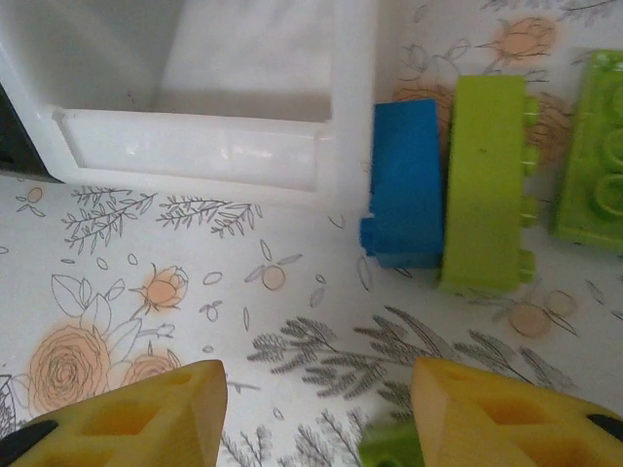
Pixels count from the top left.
wrist camera vertical offset from the gripper's centerline to the lime green brick at (x=492, y=158)
1.8 inches up
What two moves in the plane at right angles to the fingers would put the TCP in line with the white bin at (x=224, y=99)?
1.6 inches to the left, then 2.1 inches up
Along the approach direction, how far is the lime green brick at (x=492, y=158) past the fingertips?
approx. 1.4 inches
Tell me how much farther the gripper must advance to line up with the white bin at (x=224, y=99).
approx. 4.3 inches
how much left or right till im lined up with the lime green brick at (x=492, y=158)
1.9 inches to the right
